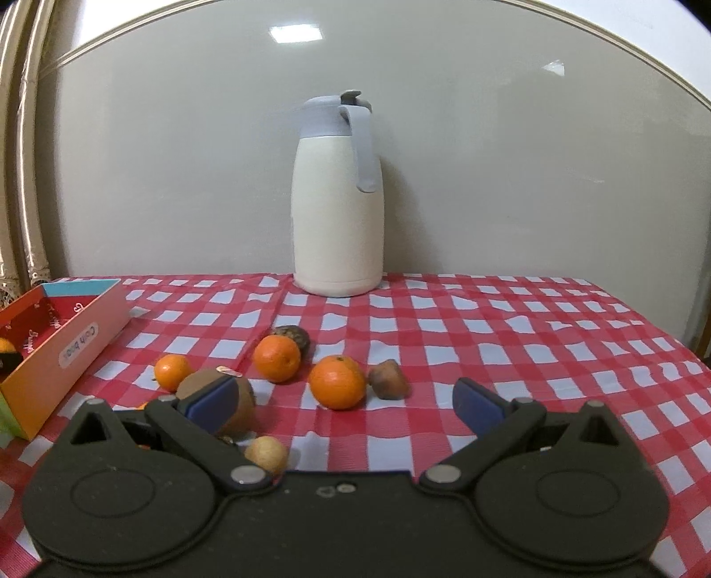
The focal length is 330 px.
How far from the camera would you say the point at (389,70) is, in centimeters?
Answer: 43.7
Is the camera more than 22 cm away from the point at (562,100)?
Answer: yes
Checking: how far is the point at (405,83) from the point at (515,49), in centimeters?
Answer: 22.7
